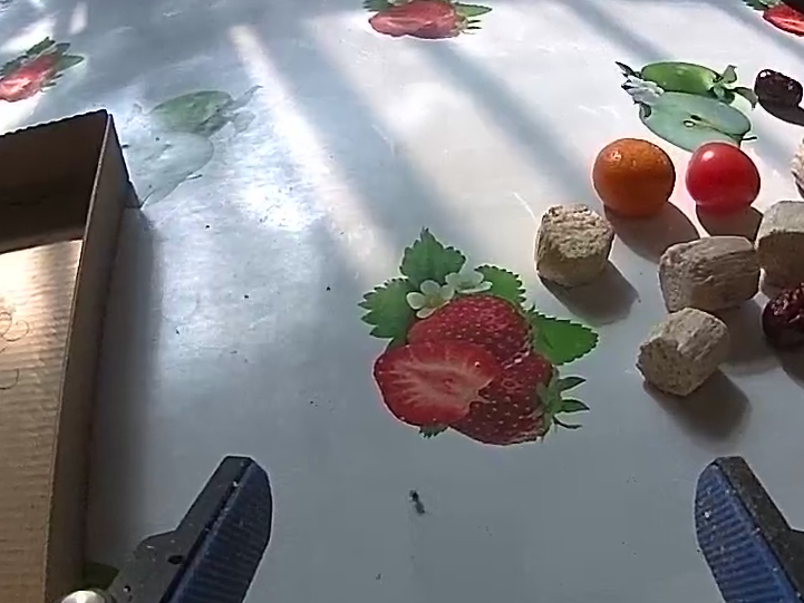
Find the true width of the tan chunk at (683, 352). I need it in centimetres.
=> 3.0 centimeters.
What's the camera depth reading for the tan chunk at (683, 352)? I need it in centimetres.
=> 20.3 centimeters.
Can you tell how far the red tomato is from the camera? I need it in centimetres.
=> 26.5 centimeters.
